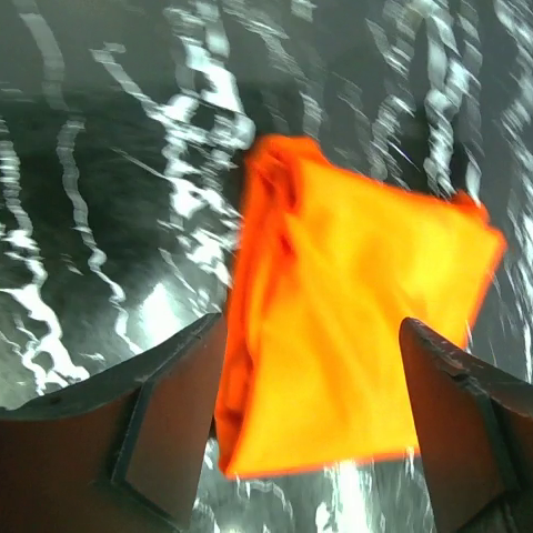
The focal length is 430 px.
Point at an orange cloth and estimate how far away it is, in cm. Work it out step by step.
Position in the image: (347, 254)
Edges: (341, 459), (378, 183)
Apparent span = √((378 − 341)² + (459 − 183)²) = 278 px
Actual span ≈ 18.9 cm
Depth = focal length × actual span ÷ apparent span = 430 × 18.9 ÷ 278 = 29.2 cm
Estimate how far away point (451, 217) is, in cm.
32.5
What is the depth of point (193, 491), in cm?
11.4
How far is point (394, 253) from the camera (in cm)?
29.4
